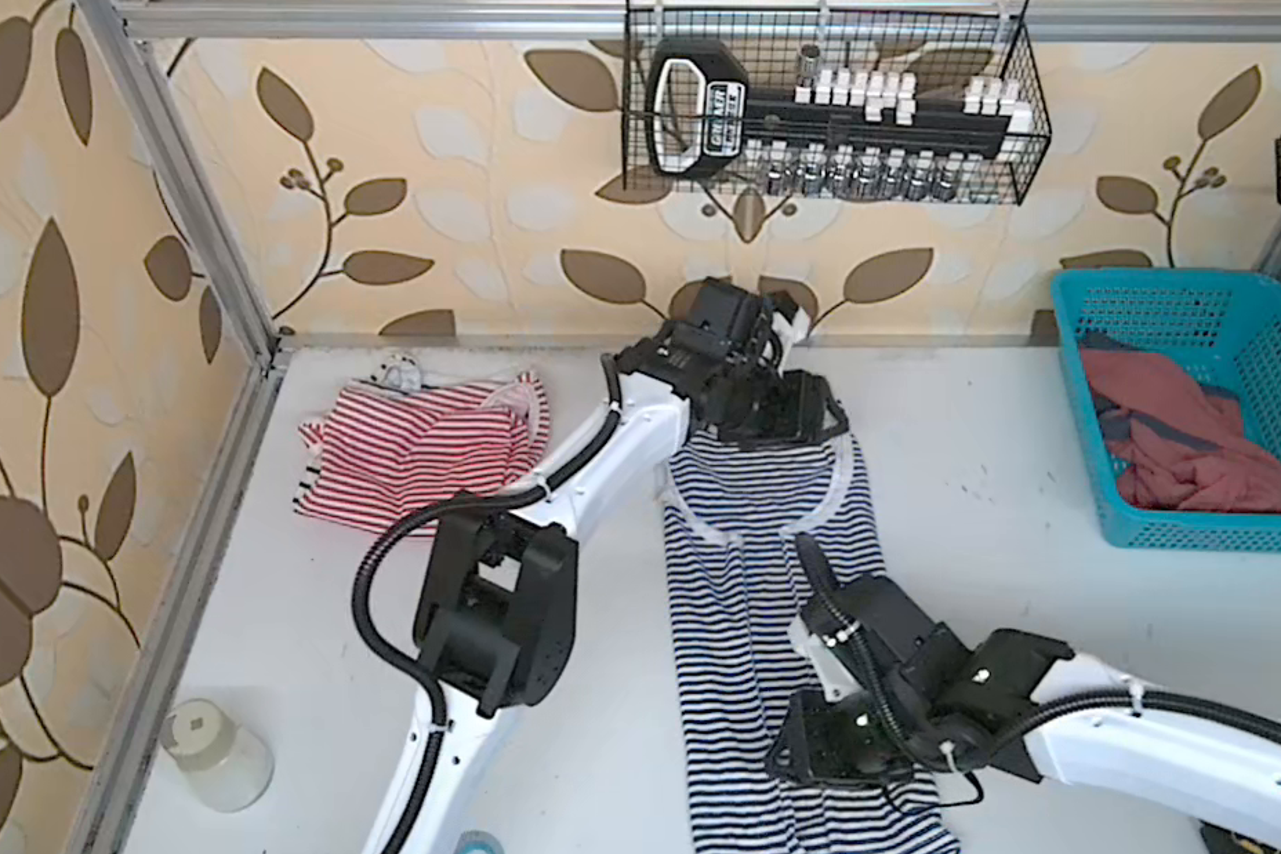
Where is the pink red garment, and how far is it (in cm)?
(1160, 469), 105.8 cm
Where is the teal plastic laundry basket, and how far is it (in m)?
(1218, 418), 1.133 m
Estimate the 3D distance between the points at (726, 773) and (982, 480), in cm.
43.5
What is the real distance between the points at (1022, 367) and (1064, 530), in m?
0.231
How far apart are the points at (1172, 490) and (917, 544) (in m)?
0.269
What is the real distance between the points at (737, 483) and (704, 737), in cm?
29.2
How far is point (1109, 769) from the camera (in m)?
0.551
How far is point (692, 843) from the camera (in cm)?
85.6
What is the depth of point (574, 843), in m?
0.862
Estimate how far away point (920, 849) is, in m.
0.833
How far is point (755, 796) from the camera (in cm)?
87.9
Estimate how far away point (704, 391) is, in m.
0.797
